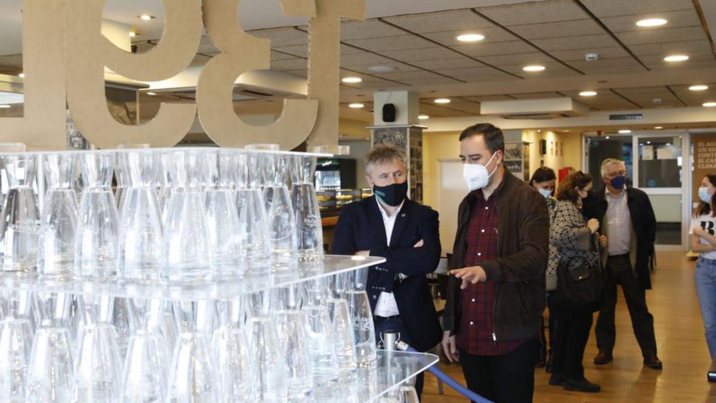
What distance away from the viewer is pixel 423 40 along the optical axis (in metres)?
6.90

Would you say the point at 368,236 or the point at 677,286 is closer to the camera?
the point at 368,236

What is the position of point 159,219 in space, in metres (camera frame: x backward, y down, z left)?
(-1.67, 0.04, 0.43)

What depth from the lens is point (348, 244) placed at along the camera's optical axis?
3.47 metres

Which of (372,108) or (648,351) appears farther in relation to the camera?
(372,108)

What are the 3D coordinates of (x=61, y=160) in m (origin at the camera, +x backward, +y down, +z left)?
(-1.79, -0.09, 0.69)

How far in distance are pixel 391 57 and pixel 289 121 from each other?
18.9ft

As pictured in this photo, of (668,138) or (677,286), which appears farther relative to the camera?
(668,138)

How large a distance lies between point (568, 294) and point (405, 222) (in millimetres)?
2642

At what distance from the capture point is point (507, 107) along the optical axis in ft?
42.6

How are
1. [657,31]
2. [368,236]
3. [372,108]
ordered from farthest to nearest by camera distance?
[372,108] → [657,31] → [368,236]

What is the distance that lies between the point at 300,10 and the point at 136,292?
1.07m

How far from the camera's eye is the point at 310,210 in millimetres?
1968

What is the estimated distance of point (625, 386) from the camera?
6.02 meters

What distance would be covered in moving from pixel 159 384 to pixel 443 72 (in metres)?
7.92

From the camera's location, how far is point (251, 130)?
2.17 meters

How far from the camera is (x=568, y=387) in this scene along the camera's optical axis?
19.5ft

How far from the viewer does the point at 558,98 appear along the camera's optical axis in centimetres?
1256

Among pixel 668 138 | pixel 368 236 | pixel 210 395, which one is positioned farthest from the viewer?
pixel 668 138

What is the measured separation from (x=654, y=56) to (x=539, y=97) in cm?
430

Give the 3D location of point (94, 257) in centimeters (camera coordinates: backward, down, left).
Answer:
(-171, 12, 59)

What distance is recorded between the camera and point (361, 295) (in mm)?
2053

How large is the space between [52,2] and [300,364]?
1112 mm
